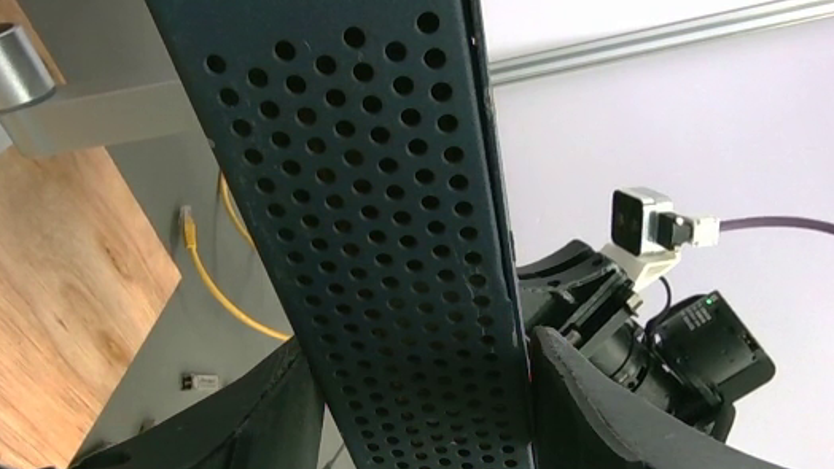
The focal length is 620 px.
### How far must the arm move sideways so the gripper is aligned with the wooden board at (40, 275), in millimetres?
Left by 244 millimetres.

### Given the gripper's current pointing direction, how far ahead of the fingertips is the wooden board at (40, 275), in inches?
Around 6.3 inches.

